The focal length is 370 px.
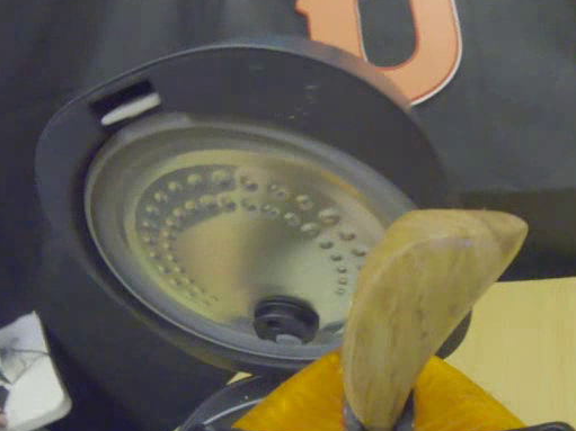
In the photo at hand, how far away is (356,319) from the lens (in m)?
0.09

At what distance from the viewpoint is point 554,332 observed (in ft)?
1.17

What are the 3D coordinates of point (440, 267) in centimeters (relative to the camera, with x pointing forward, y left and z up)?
(7.6, -3.3, -1.3)

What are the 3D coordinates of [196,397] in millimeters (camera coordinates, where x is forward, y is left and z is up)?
(938, 298, -595)

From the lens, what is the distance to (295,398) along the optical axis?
0.336 ft

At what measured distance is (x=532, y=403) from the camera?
0.894 feet

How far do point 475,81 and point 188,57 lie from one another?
52.8 cm

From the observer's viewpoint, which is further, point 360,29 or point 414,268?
point 360,29

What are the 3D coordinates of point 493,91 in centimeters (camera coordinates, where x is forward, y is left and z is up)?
(47.2, -30.3, 21.9)

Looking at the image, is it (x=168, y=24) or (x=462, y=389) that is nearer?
(x=462, y=389)

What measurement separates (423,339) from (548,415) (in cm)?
33.4

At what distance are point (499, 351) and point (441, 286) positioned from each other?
40.5cm

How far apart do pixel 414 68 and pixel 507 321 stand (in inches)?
18.79

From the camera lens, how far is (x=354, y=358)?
0.09 m

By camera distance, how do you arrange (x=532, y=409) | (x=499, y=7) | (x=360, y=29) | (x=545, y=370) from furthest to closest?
(x=360, y=29)
(x=499, y=7)
(x=545, y=370)
(x=532, y=409)

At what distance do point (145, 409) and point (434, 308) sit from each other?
1133 millimetres

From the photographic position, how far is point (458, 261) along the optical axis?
7.5 centimetres

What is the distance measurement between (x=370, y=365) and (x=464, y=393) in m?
0.04

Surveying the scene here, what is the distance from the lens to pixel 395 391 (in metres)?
0.09

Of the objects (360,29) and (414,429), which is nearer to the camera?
(414,429)

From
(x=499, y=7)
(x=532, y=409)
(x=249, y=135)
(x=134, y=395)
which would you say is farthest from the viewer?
(x=134, y=395)

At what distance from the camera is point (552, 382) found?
28.5cm

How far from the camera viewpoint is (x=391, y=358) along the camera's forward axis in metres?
0.08
